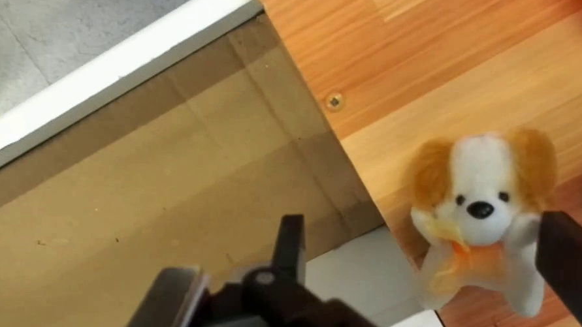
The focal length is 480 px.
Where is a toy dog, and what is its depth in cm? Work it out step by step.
Location: (485, 175)
Edge pixels: (475, 285), (486, 133)
Span in the image = sqrt((486 - 475)^2 + (285 - 133)^2) = 152 px
Actual span ≈ 5.2 cm
Distance = focal length * actual span / span in the image = 480 * 5.2 / 152 = 16.4 cm
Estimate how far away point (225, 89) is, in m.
0.26
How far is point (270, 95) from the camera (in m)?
0.26
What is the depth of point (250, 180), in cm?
27.8
